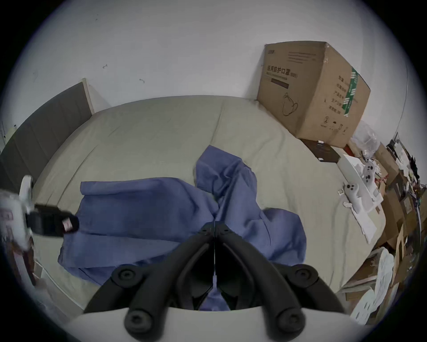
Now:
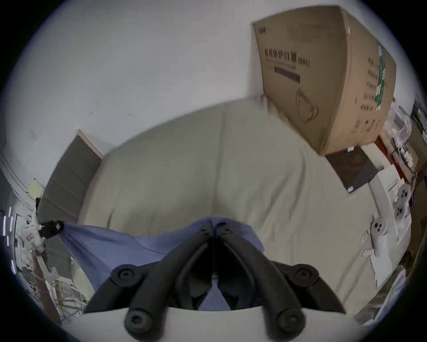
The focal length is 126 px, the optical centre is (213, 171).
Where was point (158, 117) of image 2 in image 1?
[164, 90]
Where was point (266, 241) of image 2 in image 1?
[259, 169]
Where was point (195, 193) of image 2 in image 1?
[195, 133]
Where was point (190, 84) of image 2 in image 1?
[202, 72]
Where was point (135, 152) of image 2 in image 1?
[135, 109]
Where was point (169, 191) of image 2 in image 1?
[169, 130]
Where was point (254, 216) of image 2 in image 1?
[246, 152]
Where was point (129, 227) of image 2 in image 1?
[114, 154]
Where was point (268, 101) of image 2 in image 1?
[260, 104]
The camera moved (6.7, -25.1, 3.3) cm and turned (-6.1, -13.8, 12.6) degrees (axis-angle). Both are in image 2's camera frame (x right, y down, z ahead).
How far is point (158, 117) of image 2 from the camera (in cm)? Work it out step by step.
Match in image 1: (164, 90)
Lens distortion: too large to triangulate
Depth by eye ≈ 79.7 cm
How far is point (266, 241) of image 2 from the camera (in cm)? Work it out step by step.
Match in image 1: (259, 169)
Lens distortion: too large to triangulate
Depth by eye ≈ 26.8 cm
